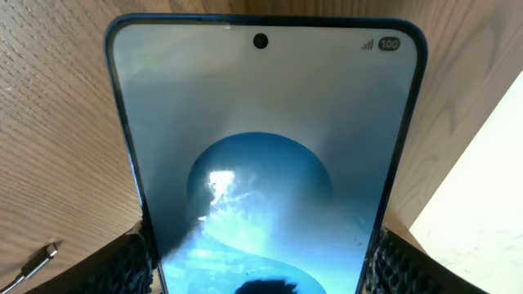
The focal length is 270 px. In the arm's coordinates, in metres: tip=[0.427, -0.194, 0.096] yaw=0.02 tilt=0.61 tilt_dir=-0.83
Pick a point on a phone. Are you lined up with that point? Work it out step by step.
Phone: pixel (265, 100)
Where the gripper would land if lowered vertically: (261, 241)
Offset right in the image ≈ 0.008 m
Offset up in the image ≈ 0.052 m
Image right, in the arm's axes = (cos(yaw), sin(yaw)) = (cos(0.02), sin(0.02)) = (1.000, 0.020)
Image up, in the arm's axes = (-sin(yaw), cos(yaw)) = (-0.020, 1.000)
Move = offset right × image right + offset up × image up = 0.008 × (1.000, 0.020) + 0.052 × (-0.020, 1.000) = (0.007, 0.052) m
New position = tip + move = (0.427, -0.194) + (0.007, 0.052) = (0.434, -0.142) m
Length of the move = √(0.007² + 0.052²) = 0.052 m
Lined up (within 0.02 m)? 0.052 ≥ 0.02, so no
